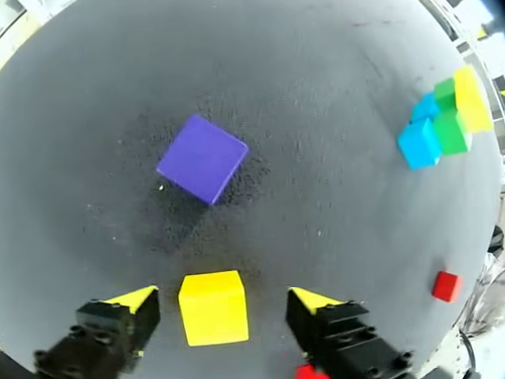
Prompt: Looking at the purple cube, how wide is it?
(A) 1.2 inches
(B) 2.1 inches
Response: A

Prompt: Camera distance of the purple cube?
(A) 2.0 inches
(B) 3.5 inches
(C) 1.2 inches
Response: B

